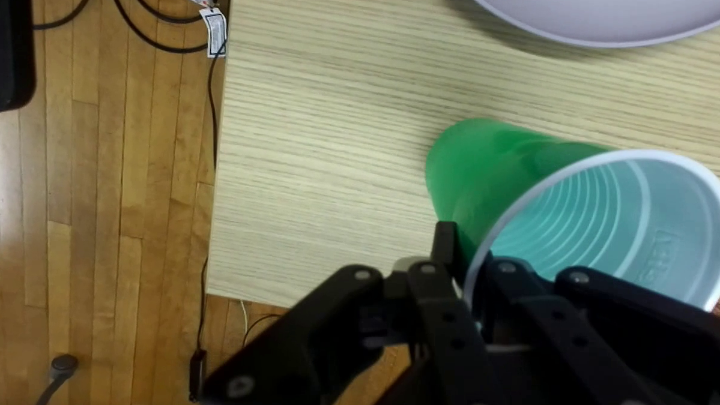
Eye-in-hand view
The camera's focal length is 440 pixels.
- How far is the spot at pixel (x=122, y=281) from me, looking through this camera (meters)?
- about 1.146 m
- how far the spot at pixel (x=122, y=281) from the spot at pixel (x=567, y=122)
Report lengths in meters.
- about 1.178 m
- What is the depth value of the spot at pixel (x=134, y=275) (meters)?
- about 1.139 m
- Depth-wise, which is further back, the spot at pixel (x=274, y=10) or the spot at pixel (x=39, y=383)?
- the spot at pixel (x=39, y=383)
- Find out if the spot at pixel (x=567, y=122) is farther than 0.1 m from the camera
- yes
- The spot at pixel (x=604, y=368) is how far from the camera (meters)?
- about 0.078 m
